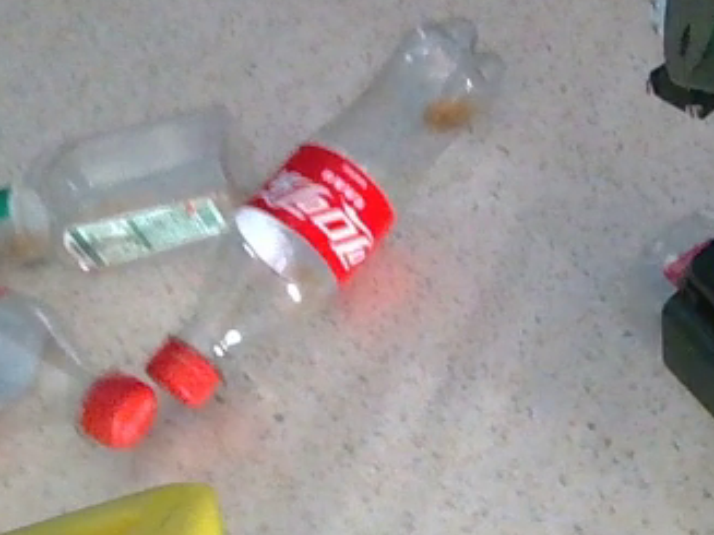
point x=210, y=177 depth estimate: 17 in.
point x=488, y=208 depth from viewpoint: 18 in.
depth of point x=448, y=293: 17 in.
point x=433, y=116 camera depth: 18 in.
